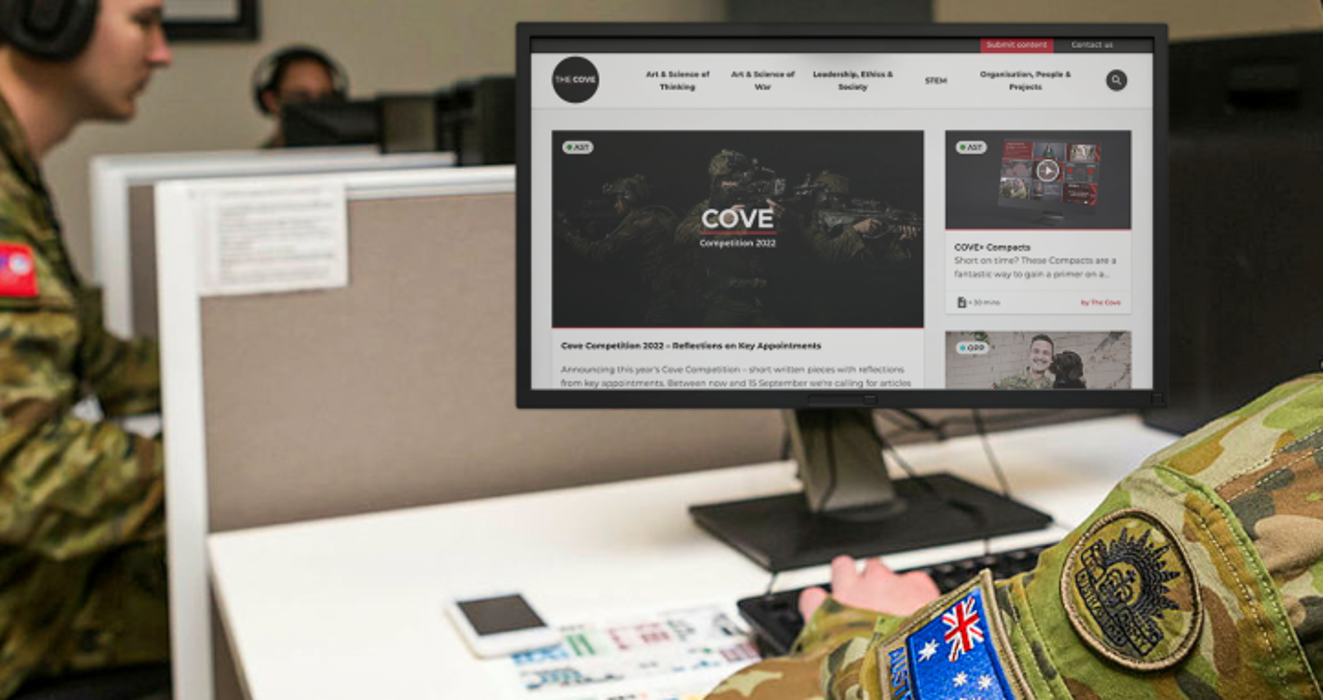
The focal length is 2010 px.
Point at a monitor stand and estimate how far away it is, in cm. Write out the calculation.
Position in the image: (858, 501)
Edges: (689, 508), (1049, 515)
Span in the image = sqrt((1049 - 689)**2 + (515 - 508)**2) = 360 px
Actual span ~ 30.8 cm
Distance = focal length * actual span / span in the image = 2010 * 30.8 / 360 = 172.0 cm
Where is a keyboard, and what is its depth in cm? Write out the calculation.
Position in the image: (948, 578)
Edges: (750, 625), (1050, 545)
Span in the image = sqrt((1050 - 750)**2 + (625 - 545)**2) = 310 px
Actual span ~ 23.6 cm
Distance = focal length * actual span / span in the image = 2010 * 23.6 / 310 = 153.0 cm
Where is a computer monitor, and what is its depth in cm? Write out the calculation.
Position in the image: (841, 244)
Edges: (523, 233), (1166, 255)
Span in the image = sqrt((1166 - 523)**2 + (255 - 233)**2) = 643 px
Actual span ~ 51.8 cm
Distance = focal length * actual span / span in the image = 2010 * 51.8 / 643 = 161.9 cm
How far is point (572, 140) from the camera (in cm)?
160.7
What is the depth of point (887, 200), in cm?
161.0
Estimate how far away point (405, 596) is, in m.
1.603
